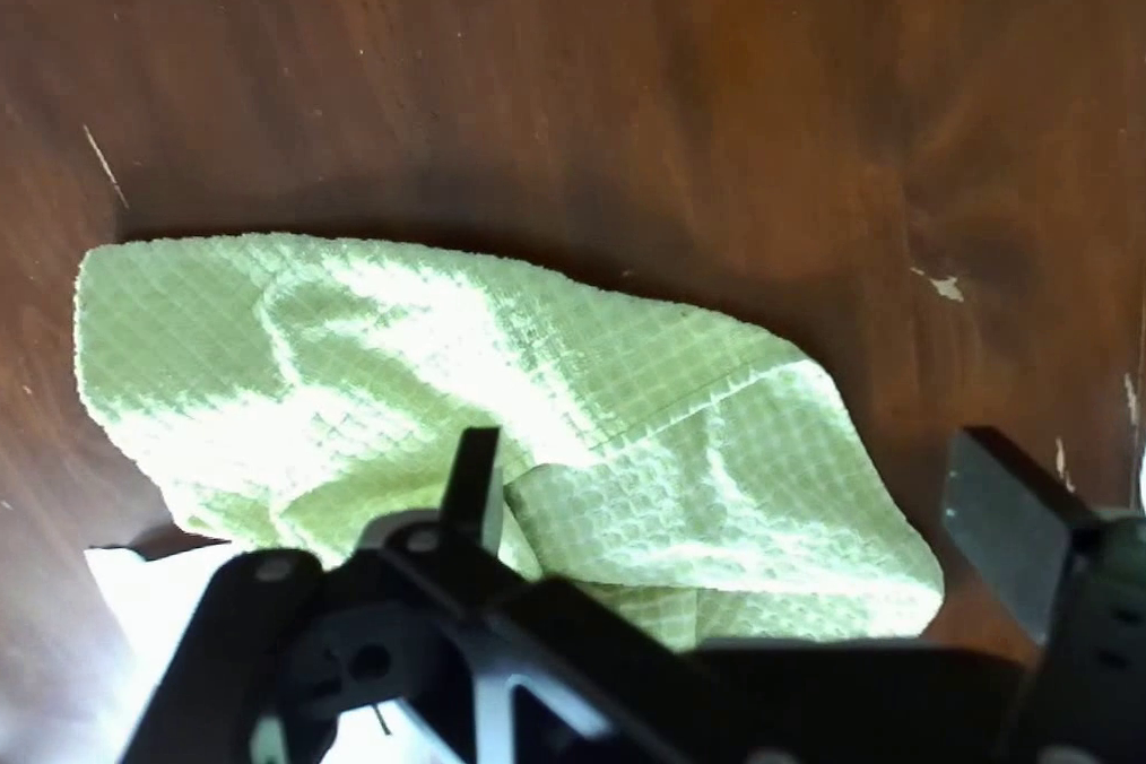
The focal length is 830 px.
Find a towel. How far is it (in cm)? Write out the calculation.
Location: (476, 369)
Opposite edges: (73, 332), (913, 528)
Size in the image = sqrt((913 - 73)^2 + (528 - 332)^2) = 863 px
Physical size ≈ 36.4 cm
Depth = focal length * physical size / size in the image = 830 * 36.4 / 863 = 35.0 cm
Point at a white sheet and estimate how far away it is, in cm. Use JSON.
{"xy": [165, 600], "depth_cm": 48.2}
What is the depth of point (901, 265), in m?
0.31
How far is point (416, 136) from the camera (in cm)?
32.5
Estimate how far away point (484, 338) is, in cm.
32.8
